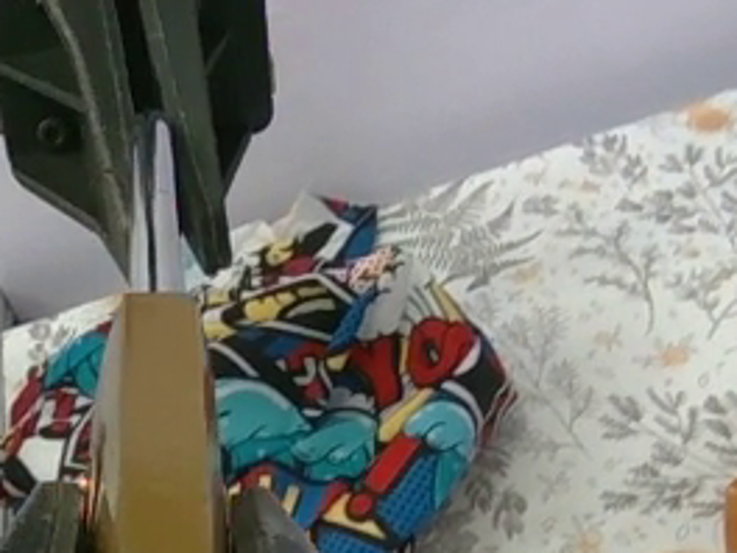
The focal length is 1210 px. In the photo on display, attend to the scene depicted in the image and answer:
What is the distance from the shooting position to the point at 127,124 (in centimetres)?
20.4

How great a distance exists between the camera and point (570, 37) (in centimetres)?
90.2

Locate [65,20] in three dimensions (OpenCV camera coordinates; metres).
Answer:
(-0.054, -0.045, 0.211)

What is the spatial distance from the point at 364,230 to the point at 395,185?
105mm

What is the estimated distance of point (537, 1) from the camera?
0.880 meters

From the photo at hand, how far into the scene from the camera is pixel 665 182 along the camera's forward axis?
2.715 feet

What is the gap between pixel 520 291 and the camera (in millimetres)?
771

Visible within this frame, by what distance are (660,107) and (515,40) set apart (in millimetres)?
137

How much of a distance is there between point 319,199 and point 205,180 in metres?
0.680

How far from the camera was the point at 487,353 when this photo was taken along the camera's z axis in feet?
2.055

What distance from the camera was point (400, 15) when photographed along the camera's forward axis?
0.857 meters

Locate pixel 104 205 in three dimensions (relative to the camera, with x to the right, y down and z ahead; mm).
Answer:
(-51, -14, 228)

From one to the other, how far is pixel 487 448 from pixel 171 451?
567 mm

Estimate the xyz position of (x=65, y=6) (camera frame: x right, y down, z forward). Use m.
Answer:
(-0.054, -0.048, 0.212)

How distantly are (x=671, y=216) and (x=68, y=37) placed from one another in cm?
63.4

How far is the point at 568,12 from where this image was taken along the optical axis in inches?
35.04

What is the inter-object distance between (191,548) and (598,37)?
2.767 feet

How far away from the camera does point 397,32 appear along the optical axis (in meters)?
0.864
